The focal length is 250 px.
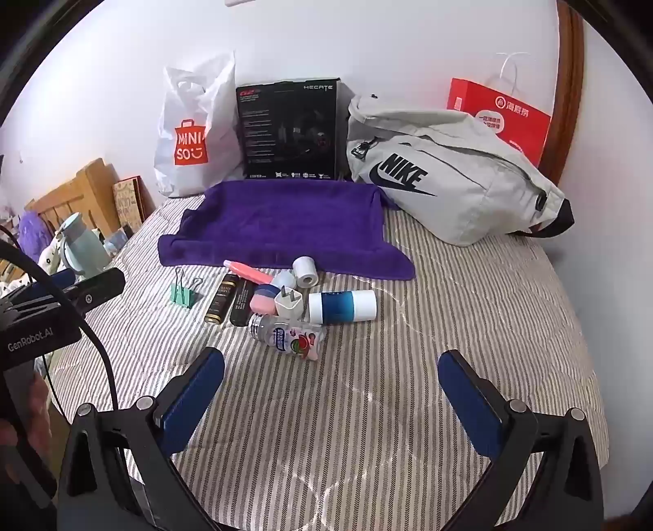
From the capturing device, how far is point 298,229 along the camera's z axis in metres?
0.413

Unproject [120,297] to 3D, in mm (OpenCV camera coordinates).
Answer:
(-360, 33, 315)

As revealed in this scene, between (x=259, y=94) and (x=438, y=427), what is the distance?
2.000 ft

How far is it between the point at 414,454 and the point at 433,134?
0.460 metres

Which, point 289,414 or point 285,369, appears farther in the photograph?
point 285,369

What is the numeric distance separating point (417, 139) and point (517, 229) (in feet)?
0.777

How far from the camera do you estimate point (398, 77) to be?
40.6 cm

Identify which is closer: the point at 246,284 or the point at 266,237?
the point at 246,284

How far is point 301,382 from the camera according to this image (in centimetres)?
24.3

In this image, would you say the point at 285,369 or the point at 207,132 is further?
the point at 207,132

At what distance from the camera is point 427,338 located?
0.279m

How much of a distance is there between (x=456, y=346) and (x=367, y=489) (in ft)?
0.624

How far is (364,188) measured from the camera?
45.5 cm

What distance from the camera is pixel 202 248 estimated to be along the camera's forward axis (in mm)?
342

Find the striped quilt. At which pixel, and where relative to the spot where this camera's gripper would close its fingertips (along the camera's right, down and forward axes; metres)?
(408, 368), offset (0.082, 0.061, 0.123)

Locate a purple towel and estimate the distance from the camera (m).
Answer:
(286, 221), 0.429 m

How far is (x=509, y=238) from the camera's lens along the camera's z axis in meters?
0.420

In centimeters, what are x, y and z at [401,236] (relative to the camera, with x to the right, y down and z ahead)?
(11.7, -7.0, 40.8)

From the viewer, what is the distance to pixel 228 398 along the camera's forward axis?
0.742 feet
